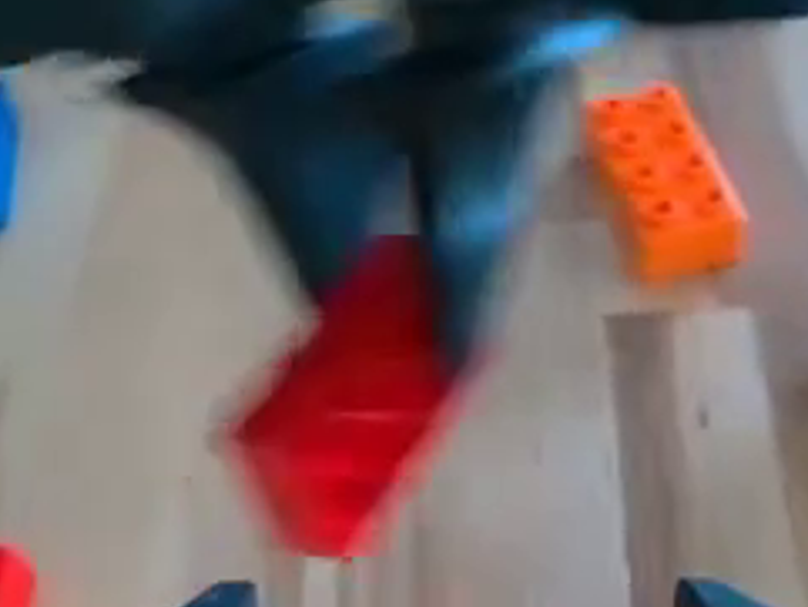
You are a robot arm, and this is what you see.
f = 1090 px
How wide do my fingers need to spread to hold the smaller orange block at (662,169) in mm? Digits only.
34
